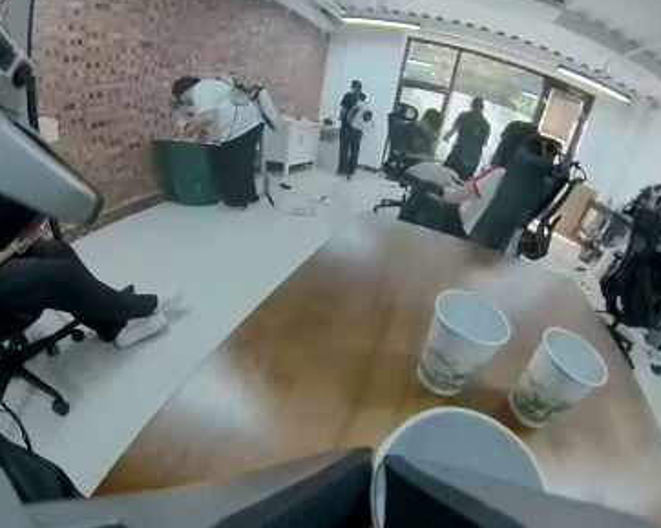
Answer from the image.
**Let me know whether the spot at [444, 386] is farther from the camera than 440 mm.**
No

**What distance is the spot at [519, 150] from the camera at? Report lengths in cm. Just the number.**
108.4

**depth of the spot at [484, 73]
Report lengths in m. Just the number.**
3.953

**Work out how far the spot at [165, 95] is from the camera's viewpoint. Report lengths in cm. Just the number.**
245.5

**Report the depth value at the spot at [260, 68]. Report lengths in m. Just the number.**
3.476

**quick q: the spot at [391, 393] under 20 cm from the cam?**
No

